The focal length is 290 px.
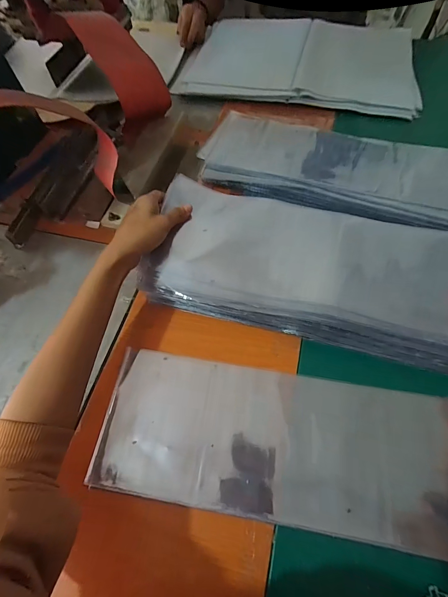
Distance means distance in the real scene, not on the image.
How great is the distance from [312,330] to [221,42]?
0.728 metres

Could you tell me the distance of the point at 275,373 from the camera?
1.096ft

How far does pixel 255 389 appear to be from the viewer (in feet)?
1.074

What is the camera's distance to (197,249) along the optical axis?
0.359 m

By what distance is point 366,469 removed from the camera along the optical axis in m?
0.289

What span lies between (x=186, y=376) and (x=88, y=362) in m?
0.108

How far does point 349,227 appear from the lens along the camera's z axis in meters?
0.361

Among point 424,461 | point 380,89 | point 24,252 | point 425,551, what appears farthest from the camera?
point 380,89

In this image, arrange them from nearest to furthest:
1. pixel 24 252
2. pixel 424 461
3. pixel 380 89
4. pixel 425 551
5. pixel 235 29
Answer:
pixel 425 551 → pixel 424 461 → pixel 24 252 → pixel 380 89 → pixel 235 29

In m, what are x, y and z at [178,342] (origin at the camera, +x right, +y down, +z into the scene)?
(-0.057, 0.056, 0.366)

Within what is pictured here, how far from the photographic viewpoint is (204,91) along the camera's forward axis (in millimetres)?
614

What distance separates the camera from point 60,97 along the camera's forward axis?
623 millimetres

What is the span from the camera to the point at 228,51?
661 mm

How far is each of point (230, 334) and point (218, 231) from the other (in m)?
0.132

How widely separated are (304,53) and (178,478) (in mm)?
818

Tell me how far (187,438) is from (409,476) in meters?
0.225

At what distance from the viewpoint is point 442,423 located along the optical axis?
0.308 metres

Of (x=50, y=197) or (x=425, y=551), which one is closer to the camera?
(x=425, y=551)

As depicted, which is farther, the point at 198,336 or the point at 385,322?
the point at 198,336

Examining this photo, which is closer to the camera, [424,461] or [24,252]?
[424,461]

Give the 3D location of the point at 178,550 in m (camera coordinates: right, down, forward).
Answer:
(-0.042, 0.233, 0.270)

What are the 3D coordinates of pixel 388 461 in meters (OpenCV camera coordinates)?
(0.166, 0.165, 0.295)
